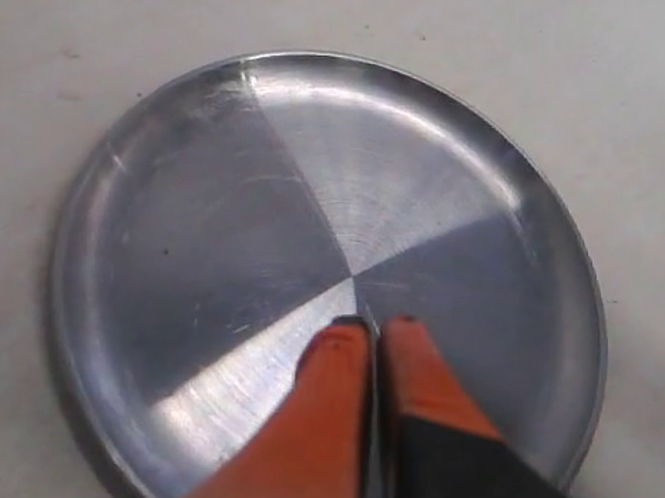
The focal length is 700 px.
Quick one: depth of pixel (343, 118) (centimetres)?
38.2 cm
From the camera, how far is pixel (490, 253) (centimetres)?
36.9 cm
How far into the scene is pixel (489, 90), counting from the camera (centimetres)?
43.1 cm
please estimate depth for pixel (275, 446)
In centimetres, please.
8.0 cm
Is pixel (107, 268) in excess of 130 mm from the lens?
yes
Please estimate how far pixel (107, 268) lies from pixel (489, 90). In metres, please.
0.255 m
